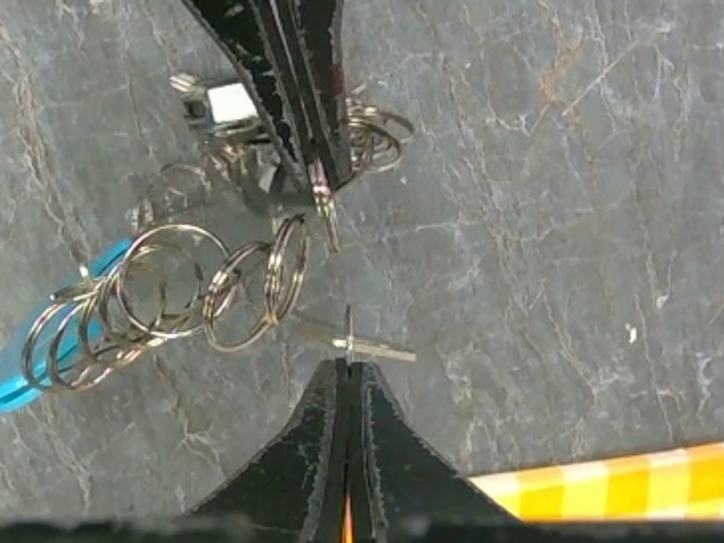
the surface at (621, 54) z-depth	39.4 cm
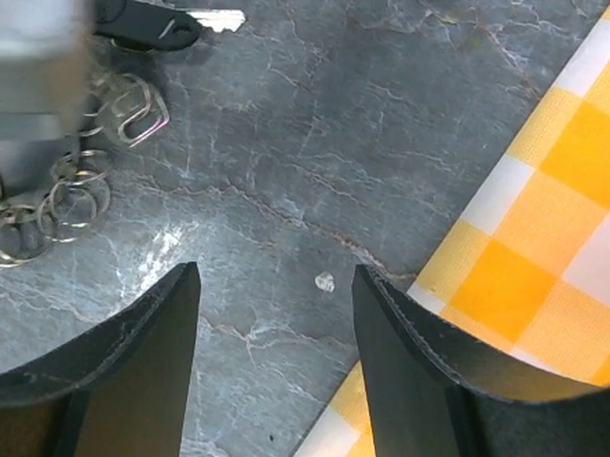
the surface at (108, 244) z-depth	20.6 cm
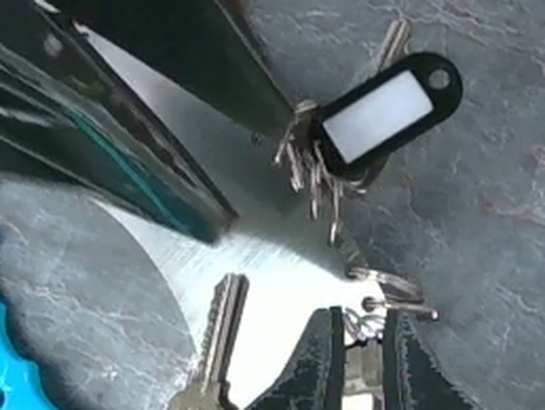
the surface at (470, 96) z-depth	23.3 cm
